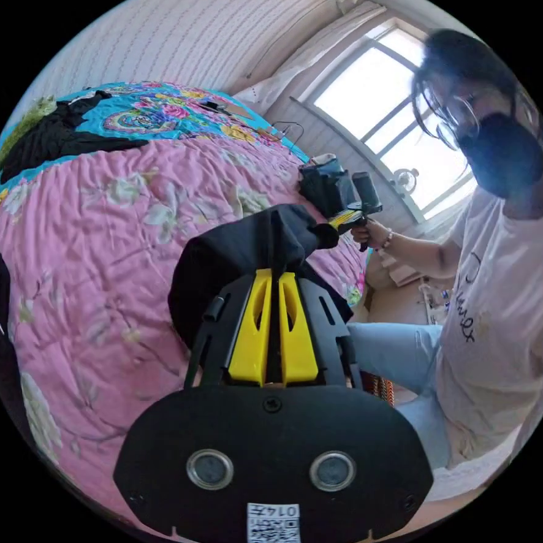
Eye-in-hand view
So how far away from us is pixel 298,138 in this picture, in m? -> 2.25 meters.
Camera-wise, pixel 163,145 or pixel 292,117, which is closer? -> Pixel 163,145.
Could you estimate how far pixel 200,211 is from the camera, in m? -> 0.54 meters.
